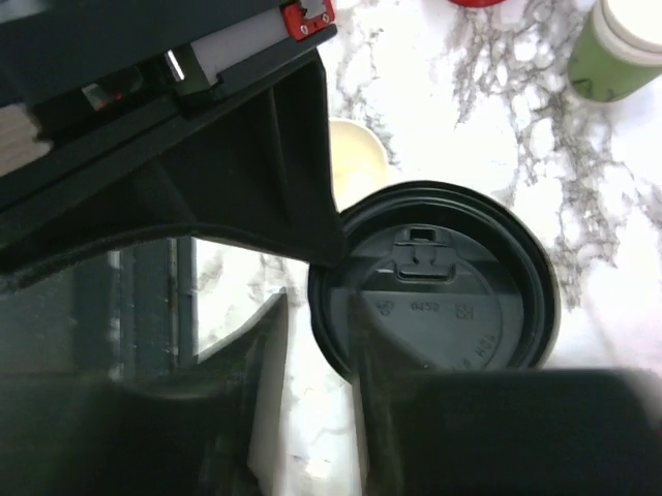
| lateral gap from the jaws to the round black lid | right by 5.4 centimeters |
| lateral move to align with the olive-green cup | right by 21.3 centimeters |
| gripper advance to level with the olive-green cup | 21.3 centimeters |
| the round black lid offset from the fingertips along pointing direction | 1.3 centimeters |
